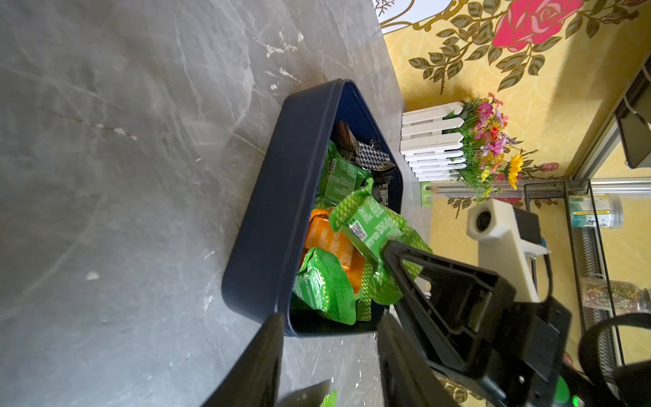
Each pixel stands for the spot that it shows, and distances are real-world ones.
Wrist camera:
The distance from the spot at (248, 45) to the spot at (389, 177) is seven inches.
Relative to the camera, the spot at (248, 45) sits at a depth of seven inches.
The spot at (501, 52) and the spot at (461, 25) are four inches apart.
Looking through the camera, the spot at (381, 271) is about seven inches away.
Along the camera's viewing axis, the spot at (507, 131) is twenty-three inches out.
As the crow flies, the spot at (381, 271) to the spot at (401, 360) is four inches.
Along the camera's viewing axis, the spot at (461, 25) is sixteen inches out.
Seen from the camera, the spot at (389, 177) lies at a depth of ten inches.
